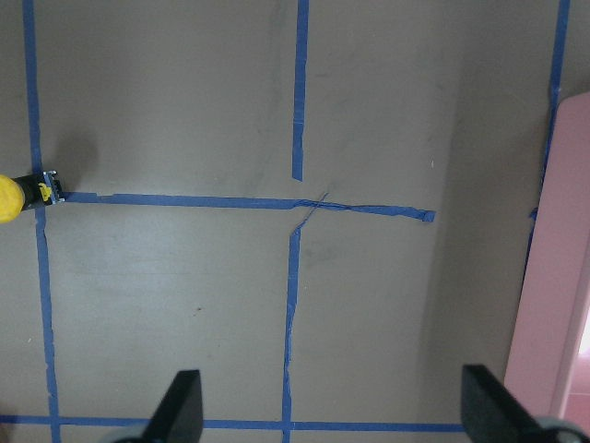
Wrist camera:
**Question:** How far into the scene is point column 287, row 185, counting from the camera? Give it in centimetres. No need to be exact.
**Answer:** 41

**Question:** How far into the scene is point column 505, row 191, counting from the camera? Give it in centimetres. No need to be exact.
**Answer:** 41

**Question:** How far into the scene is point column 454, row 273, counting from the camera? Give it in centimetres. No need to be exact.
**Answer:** 43

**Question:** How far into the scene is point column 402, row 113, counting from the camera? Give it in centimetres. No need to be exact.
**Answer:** 40

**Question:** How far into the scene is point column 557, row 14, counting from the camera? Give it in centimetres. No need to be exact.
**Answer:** 38

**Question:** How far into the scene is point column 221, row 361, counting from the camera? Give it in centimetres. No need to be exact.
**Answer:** 44

